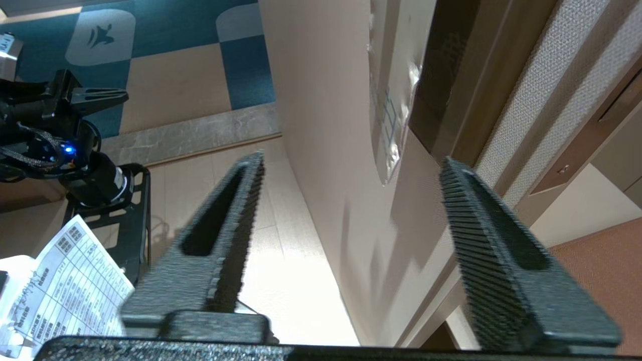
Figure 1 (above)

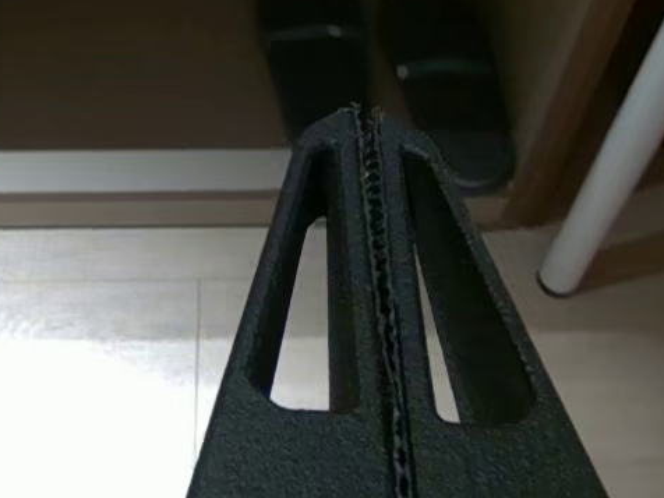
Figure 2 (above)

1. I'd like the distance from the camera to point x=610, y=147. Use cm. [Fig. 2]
70.4 centimetres
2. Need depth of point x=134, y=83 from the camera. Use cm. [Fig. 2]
91.1 centimetres
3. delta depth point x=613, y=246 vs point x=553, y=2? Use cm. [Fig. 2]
17.5 centimetres
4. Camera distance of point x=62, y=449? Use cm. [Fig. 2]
77.7 centimetres
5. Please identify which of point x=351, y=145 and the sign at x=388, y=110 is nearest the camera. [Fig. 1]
the sign at x=388, y=110
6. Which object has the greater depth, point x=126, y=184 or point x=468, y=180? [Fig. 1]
point x=126, y=184
